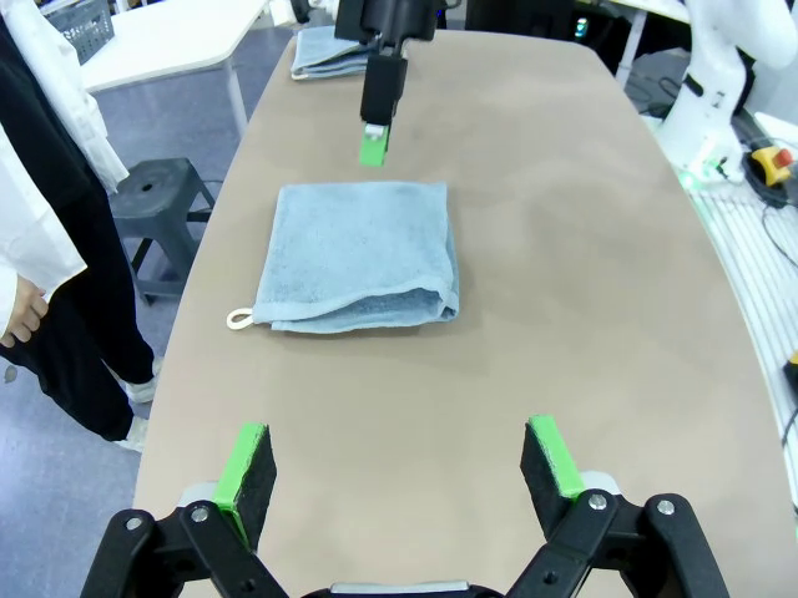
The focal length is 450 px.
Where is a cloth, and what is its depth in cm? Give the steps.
Position in the image: (362, 256)
Endpoints: (266, 260), (455, 254)
Span in pixels = sqrt((455 - 266)^2 + (260 - 254)^2) = 189 px
Actual span: about 18.7 cm
Distance = focal length * actual span / span in pixels = 450 * 18.7 / 189 = 44.5 cm
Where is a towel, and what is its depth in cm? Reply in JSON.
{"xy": [322, 56], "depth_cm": 64.8}
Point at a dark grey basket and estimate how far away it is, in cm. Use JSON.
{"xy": [84, 24], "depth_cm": 80.7}
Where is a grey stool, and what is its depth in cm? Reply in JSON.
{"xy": [151, 204], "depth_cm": 116.5}
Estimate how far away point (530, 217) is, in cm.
47.2
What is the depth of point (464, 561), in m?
0.287
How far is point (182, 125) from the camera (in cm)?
210.9
